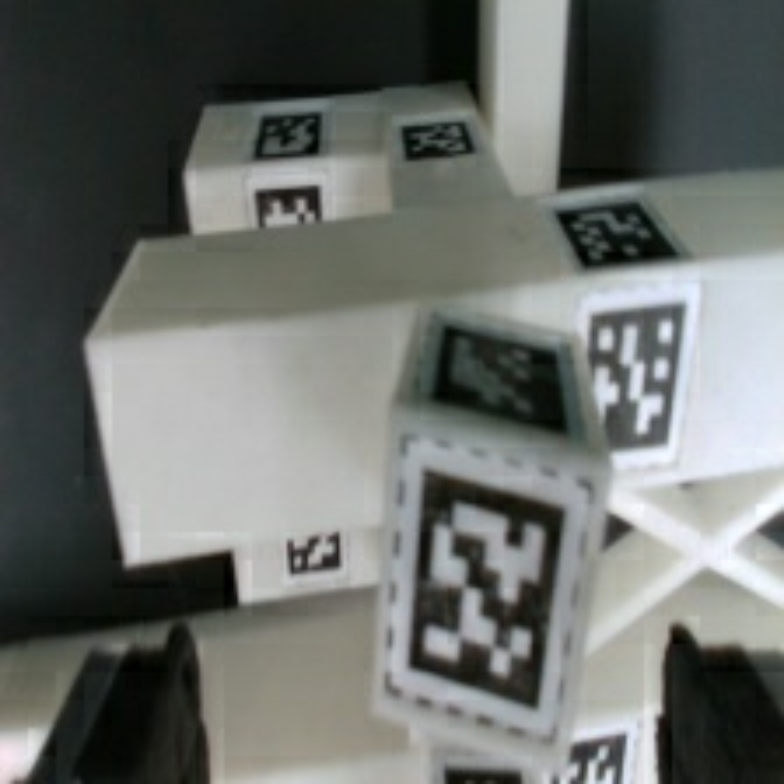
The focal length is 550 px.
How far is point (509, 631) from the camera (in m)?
0.082
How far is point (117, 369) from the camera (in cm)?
10.7
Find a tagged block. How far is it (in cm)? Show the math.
Position in the image: (498, 481)
Endpoints: (388, 530), (598, 546)
Size in the image = √((598 - 388)² + (546 - 530)²) = 211 px
Real size ≈ 3.0 cm
Depth = focal length × real size / size in the image = 550 × 3.0 / 211 = 7.8 cm
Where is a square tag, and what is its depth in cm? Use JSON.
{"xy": [638, 344], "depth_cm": 11.4}
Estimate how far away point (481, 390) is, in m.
0.086
